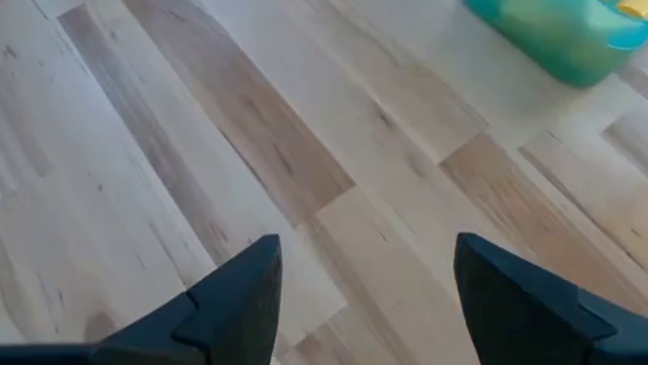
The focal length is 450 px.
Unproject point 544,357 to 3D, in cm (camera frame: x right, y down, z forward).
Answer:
(3.4, 2.7, 6.9)

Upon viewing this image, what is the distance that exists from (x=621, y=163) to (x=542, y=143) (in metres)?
0.045

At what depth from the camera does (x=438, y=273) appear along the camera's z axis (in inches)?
9.20

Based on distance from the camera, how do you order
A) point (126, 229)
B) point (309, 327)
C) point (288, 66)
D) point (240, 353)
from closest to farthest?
point (240, 353) < point (309, 327) < point (126, 229) < point (288, 66)

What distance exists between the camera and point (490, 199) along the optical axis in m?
0.250

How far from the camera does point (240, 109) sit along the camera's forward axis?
0.278 metres

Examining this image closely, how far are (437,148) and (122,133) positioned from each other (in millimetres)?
190

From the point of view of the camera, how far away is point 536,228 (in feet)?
0.793

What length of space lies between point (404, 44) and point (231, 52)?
11.5cm

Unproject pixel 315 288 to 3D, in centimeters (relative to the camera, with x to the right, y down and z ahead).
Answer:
(-0.5, 5.5, 23.2)

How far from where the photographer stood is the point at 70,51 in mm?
301

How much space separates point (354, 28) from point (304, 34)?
3.5 cm

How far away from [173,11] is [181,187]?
0.137 meters

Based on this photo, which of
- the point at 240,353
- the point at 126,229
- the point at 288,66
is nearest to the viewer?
the point at 240,353

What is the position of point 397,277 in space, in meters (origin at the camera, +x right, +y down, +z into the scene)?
(0.038, 0.050, 0.233)

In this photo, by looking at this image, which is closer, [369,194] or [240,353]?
[240,353]

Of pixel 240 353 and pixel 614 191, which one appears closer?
pixel 240 353

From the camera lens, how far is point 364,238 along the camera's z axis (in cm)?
24.2

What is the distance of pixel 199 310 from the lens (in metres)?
0.068

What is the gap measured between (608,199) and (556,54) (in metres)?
0.091

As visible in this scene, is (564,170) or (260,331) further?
(564,170)

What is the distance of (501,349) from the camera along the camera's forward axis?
83mm

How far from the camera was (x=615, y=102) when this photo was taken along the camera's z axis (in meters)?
0.272
